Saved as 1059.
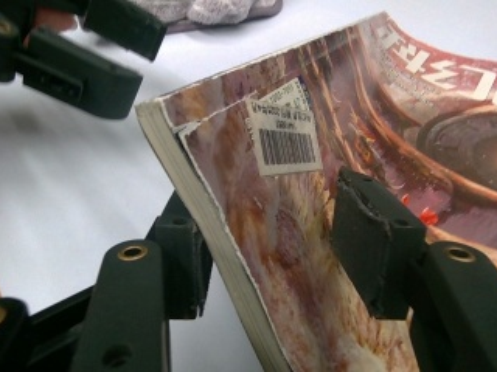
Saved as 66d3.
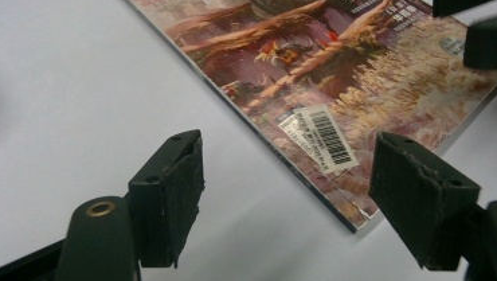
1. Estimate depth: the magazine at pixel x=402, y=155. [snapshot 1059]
It's roughly 18.0 centimeters from the lens.
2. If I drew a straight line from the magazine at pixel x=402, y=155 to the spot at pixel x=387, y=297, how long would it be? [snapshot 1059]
It's about 12.1 centimeters.
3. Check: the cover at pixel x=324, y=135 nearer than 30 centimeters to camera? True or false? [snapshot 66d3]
True
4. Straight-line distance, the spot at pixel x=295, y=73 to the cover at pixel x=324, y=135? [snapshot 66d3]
They're about 4.5 centimeters apart.
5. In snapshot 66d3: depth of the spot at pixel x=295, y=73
The spot at pixel x=295, y=73 sits about 17.2 centimeters away.
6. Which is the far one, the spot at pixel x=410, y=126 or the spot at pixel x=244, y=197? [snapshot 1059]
The spot at pixel x=410, y=126 lies farther out.
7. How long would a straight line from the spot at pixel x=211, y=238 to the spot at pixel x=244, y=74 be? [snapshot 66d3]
Straight line: 9.2 centimeters.
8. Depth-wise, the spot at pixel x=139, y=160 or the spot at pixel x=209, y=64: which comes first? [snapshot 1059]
the spot at pixel x=139, y=160
